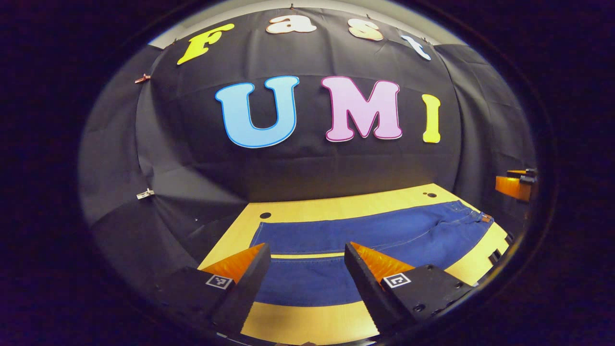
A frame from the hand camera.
| the surface at (285, 220) depth (from camera) | 605 mm |
| the surface at (210, 147)-the surface at (320, 85) closer to camera | The surface at (320, 85) |
| the surface at (228, 122) vs the surface at (392, 185) farther | The surface at (392, 185) |
